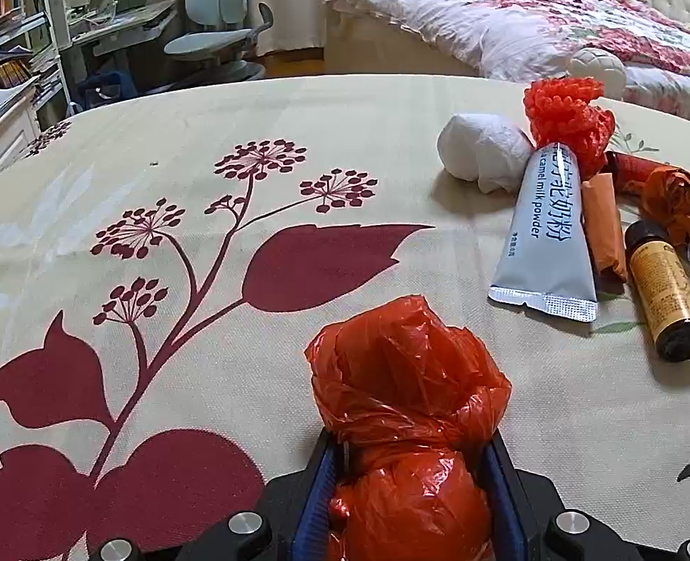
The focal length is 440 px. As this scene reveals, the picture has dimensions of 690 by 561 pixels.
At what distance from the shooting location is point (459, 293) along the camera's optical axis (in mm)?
168

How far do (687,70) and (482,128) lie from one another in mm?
807

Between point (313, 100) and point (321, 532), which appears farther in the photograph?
point (313, 100)

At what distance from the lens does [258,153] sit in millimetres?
270

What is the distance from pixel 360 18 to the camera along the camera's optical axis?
1.372 metres

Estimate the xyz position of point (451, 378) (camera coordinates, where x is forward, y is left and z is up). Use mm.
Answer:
(99, -25, -23)

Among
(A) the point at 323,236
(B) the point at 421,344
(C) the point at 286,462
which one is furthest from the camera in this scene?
(A) the point at 323,236

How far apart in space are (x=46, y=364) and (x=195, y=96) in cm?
30.4

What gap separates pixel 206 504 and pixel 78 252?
6.50 inches

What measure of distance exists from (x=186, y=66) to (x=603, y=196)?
273.0cm

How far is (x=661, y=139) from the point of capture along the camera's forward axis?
0.961 feet

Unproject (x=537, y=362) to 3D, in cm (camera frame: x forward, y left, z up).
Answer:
(14.1, -6.7, -2.8)

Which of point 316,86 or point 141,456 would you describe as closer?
point 141,456

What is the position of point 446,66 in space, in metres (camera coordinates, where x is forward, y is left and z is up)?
(0.808, -0.188, 0.440)

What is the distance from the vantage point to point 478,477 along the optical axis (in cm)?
9.5

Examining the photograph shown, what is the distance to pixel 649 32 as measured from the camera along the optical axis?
0.806 meters

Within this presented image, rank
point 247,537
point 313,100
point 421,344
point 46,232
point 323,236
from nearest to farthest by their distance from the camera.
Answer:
1. point 247,537
2. point 421,344
3. point 323,236
4. point 46,232
5. point 313,100

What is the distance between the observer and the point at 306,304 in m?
0.169

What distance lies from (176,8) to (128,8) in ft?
1.204

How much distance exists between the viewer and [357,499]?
0.089 meters

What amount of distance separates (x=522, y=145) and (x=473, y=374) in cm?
14.7

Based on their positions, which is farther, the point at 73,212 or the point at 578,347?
the point at 73,212

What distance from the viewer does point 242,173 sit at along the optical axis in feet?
0.824
